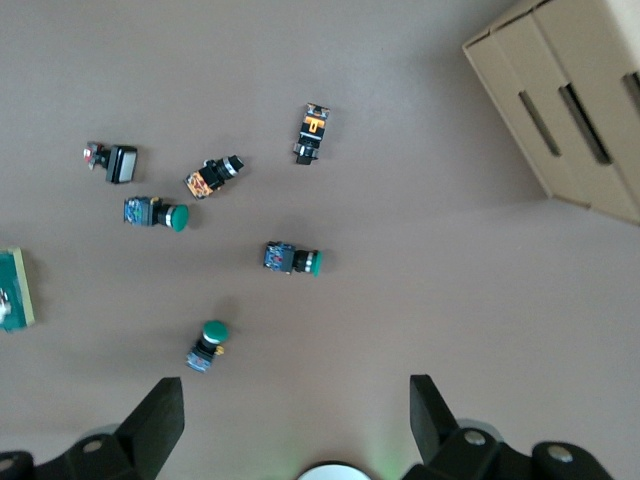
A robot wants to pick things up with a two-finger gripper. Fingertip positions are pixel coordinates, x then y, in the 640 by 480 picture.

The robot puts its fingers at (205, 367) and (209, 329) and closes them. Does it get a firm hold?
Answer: No

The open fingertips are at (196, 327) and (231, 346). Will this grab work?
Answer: Yes

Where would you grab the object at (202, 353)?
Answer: [[187, 338], [227, 359]]

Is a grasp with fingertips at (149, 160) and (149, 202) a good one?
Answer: No

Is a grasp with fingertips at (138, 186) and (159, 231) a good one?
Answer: Yes

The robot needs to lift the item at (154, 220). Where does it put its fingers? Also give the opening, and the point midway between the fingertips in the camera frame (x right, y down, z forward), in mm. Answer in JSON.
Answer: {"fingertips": [[158, 230], [161, 191]], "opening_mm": 57, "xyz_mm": [-226, -43, 538]}

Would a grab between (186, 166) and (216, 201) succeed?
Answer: Yes

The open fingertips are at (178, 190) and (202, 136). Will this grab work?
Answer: No

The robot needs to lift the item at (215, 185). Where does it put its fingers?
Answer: [[201, 155], [231, 190]]

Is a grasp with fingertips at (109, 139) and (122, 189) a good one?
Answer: Yes

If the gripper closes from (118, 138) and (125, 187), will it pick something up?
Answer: Yes

